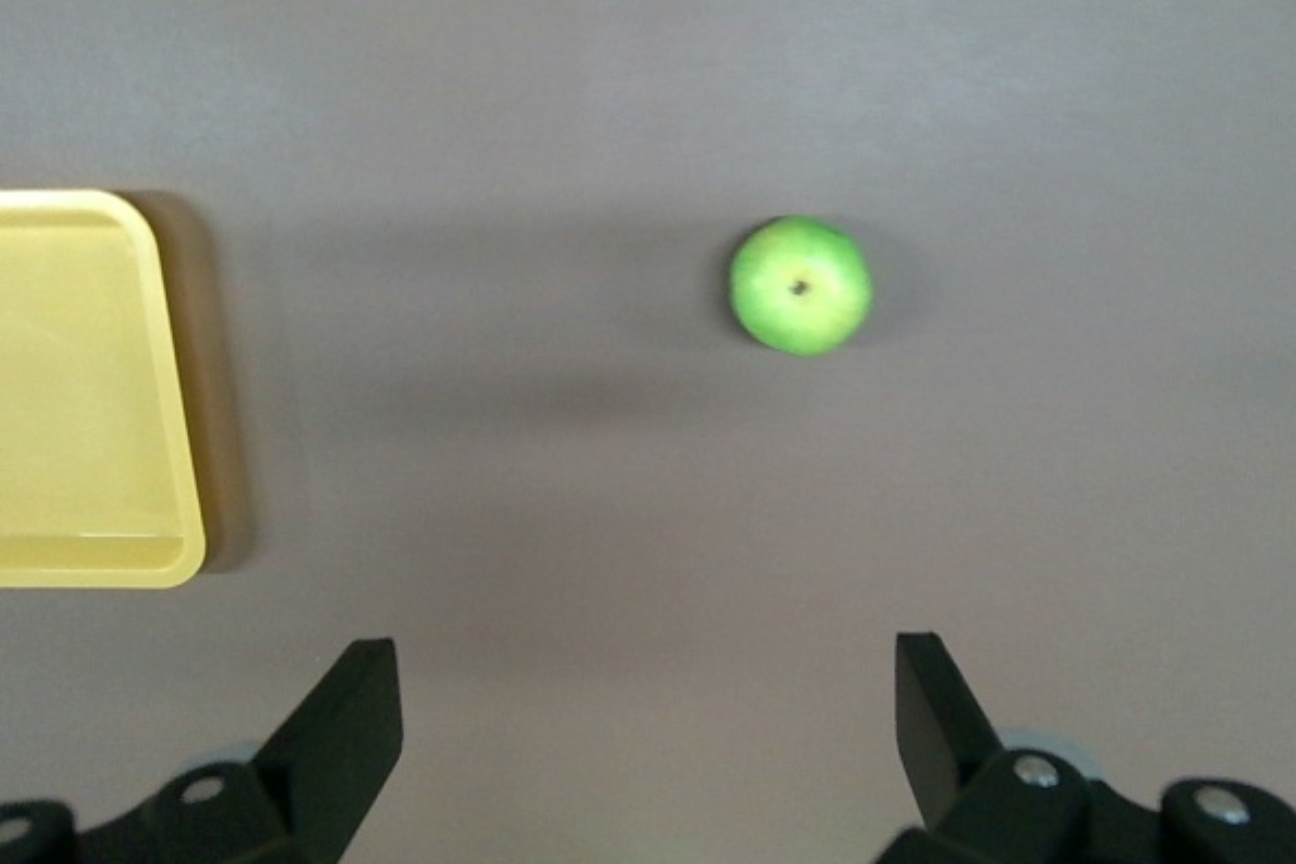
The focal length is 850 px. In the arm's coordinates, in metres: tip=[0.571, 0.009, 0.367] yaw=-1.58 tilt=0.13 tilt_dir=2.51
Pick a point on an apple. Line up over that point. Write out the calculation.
Apple: pixel (801, 284)
Going straight down, the gripper lands at: (725, 307)
Error right in the picture ≈ 0.043 m
Error up in the picture ≈ 0.025 m
Picture right, in the arm's axes = (cos(yaw), sin(yaw)) = (cos(-1.58), sin(-1.58)) = (-0.009, -1.000)
Picture up, in the arm's axes = (-sin(yaw), cos(yaw)) = (1.000, -0.009)
Move = error right * picture right + error up * picture up = 0.043 * (-0.009, -1.000) + 0.025 * (1.000, -0.009) = (0.025, -0.043) m
New position = tip + move = (0.571, 0.009) + (0.025, -0.043) = (0.596, -0.034) m
Distance to move = sqrt(0.025^2 + (-0.043)^2) = 0.050 m
Lined up before moving (within 0.02 m)? 0.050 >= 0.02, so no
